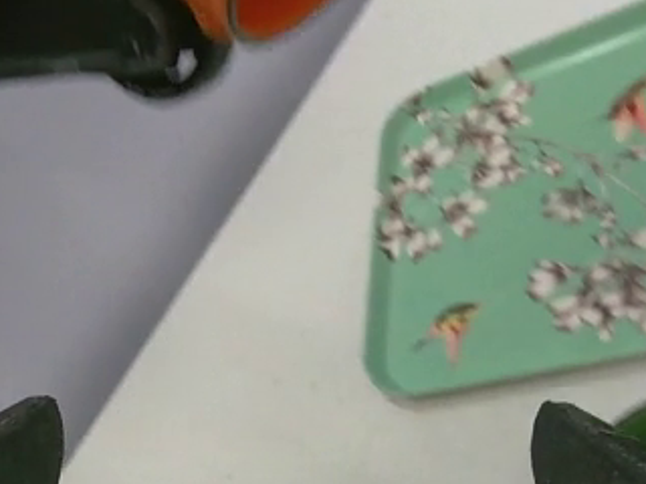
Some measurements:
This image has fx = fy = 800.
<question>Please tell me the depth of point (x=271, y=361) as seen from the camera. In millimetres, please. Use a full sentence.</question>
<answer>The camera is separated from point (x=271, y=361) by 666 mm.</answer>
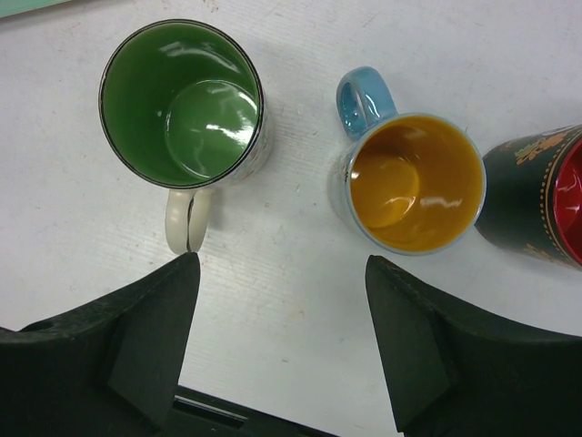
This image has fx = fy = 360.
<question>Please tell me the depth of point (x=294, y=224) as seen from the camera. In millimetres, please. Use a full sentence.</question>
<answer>The camera is separated from point (x=294, y=224) by 329 mm.</answer>
